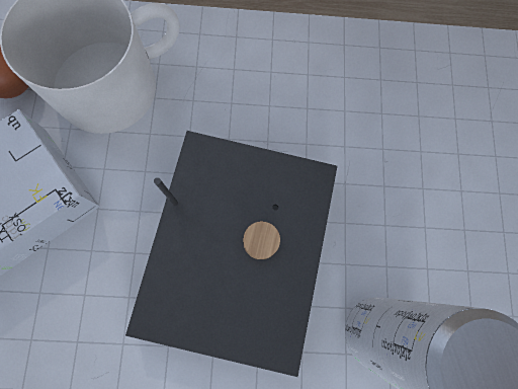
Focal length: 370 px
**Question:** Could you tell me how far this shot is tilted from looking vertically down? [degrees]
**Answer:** 14

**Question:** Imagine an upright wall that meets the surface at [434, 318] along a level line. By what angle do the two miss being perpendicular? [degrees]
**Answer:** 90

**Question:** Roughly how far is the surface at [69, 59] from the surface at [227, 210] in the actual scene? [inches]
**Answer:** 7.8

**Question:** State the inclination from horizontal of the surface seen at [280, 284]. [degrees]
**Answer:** 0

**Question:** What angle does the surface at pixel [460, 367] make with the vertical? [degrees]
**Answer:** 90

